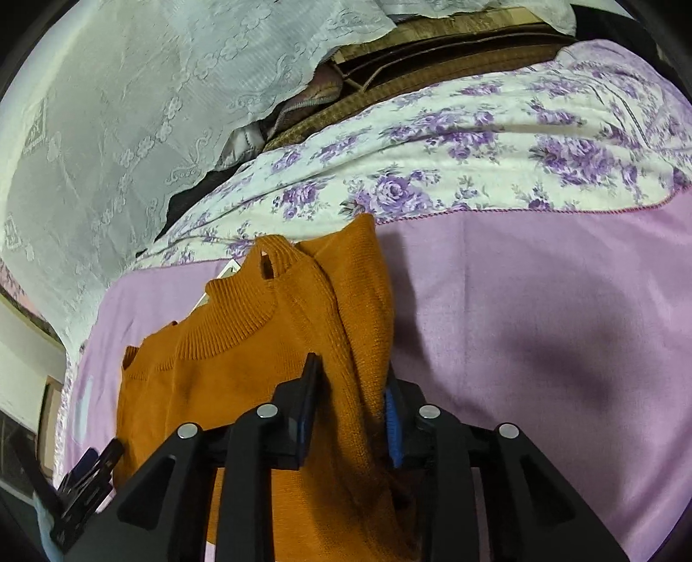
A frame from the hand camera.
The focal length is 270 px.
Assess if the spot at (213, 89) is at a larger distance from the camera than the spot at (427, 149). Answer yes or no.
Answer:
yes
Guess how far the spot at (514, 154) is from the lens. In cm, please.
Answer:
14.7cm
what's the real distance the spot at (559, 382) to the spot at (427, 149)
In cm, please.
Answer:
18.1cm
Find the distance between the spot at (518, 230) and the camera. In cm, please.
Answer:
13.0cm
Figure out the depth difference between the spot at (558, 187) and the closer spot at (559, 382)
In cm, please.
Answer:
4.6cm
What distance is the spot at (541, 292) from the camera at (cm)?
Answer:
10.7cm
